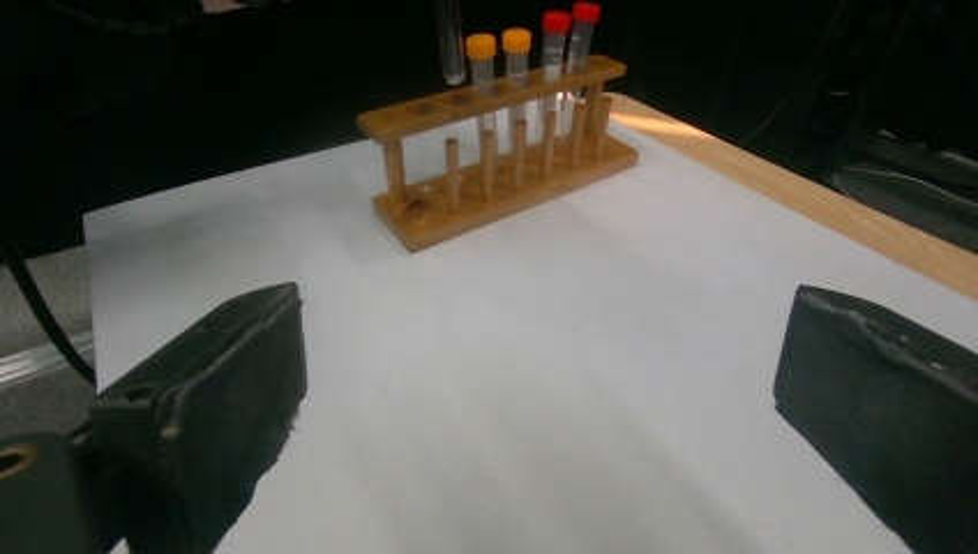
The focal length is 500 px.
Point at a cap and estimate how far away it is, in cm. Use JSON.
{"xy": [517, 40], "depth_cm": 37.2}
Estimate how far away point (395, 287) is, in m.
0.349
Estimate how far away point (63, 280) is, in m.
1.258
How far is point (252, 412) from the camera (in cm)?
7.2
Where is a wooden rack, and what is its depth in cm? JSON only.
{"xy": [430, 211], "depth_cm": 39.4}
